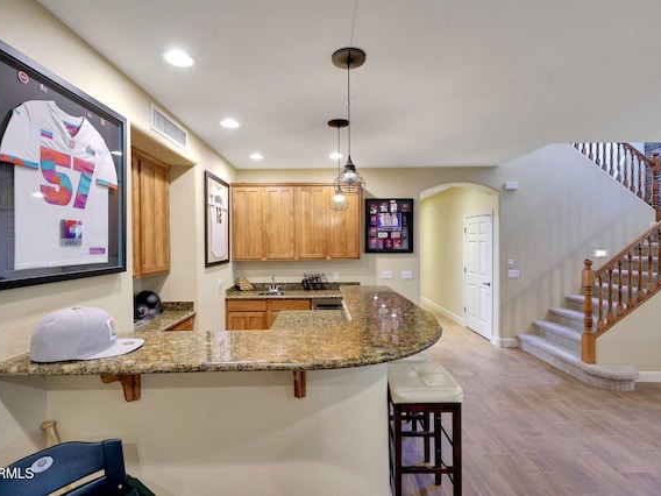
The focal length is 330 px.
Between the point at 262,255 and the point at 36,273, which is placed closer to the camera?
the point at 36,273

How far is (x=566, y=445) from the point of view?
266 centimetres

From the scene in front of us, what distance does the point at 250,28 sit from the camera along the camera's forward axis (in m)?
1.76

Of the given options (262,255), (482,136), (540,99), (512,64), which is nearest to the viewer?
(512,64)

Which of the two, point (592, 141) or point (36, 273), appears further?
point (592, 141)

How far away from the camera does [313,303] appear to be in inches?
174

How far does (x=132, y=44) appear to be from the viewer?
1.86 metres

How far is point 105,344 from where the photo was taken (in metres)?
1.44

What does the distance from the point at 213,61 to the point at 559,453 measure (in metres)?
3.74

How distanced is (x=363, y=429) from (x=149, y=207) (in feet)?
8.77

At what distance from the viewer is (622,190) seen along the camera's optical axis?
5041 mm

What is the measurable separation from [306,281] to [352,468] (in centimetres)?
328

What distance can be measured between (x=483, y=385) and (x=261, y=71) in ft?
12.6

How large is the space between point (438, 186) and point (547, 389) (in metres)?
2.97

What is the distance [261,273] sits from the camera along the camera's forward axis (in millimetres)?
5001

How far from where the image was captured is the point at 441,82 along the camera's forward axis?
7.84 feet

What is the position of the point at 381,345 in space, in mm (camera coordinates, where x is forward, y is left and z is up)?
(1505, -229, -443)

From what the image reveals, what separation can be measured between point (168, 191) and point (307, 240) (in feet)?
6.46

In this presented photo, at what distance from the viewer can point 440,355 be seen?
476 cm

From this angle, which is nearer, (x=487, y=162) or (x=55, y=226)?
(x=55, y=226)

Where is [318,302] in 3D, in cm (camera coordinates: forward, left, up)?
(442, 17, -73)

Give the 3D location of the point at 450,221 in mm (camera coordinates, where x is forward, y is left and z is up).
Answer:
(6978, -2522, 549)

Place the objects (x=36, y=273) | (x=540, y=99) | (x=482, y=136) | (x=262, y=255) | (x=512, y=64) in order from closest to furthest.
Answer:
1. (x=36, y=273)
2. (x=512, y=64)
3. (x=540, y=99)
4. (x=482, y=136)
5. (x=262, y=255)
